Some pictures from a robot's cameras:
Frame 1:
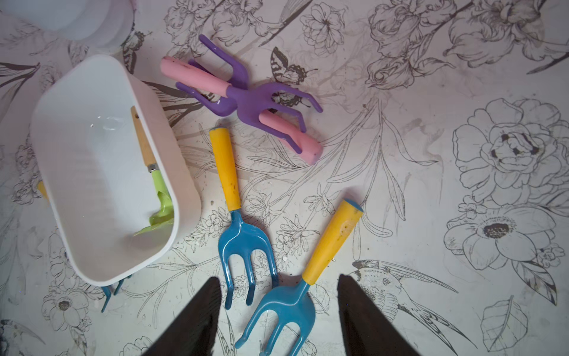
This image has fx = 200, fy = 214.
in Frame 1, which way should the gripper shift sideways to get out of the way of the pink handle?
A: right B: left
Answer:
A
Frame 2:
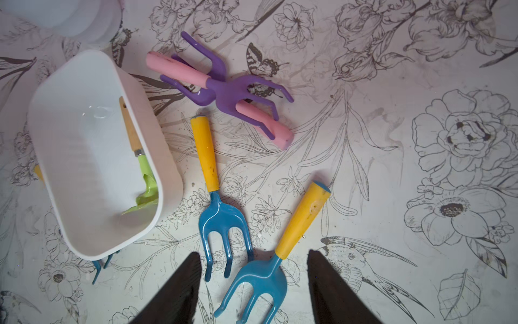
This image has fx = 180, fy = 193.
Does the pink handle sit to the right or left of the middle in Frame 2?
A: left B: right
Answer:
A
